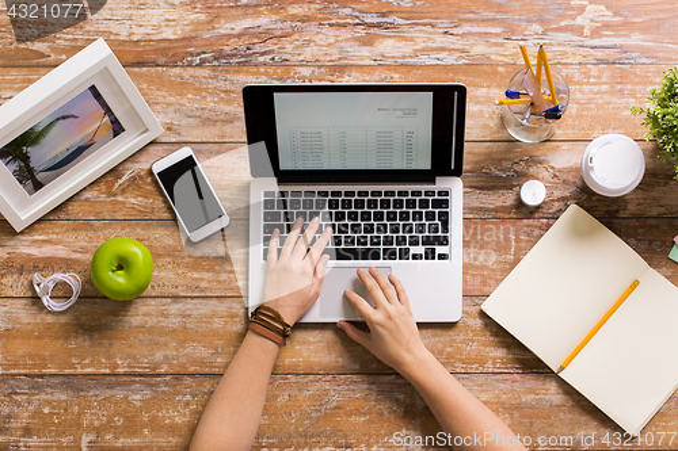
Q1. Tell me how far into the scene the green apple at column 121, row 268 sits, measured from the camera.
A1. 1011 millimeters or so.

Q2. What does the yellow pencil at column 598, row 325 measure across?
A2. Maybe 7 millimeters.

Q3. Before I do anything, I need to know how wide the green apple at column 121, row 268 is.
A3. Approximately 88 millimeters.

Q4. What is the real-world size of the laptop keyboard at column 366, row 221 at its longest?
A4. I make the laptop keyboard at column 366, row 221 about 271 millimeters.

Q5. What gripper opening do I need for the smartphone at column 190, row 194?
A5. Around 65 millimeters, I'd say.

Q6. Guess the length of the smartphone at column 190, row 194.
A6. It's about 135 millimeters long.

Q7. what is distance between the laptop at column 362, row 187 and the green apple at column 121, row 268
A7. 372 millimeters

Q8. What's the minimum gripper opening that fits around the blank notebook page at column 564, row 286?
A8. Approximately 141 millimeters.

